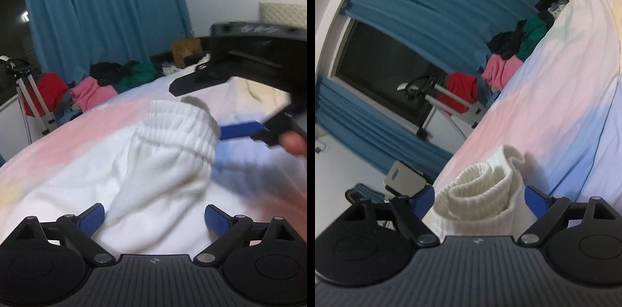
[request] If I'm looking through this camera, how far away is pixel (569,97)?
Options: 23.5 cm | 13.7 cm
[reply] 23.5 cm
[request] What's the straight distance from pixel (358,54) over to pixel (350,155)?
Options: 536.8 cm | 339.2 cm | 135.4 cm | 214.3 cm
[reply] 135.4 cm
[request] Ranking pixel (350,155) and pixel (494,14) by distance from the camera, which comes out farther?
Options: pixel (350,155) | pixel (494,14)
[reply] pixel (350,155)
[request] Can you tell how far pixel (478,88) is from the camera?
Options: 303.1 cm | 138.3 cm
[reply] 138.3 cm
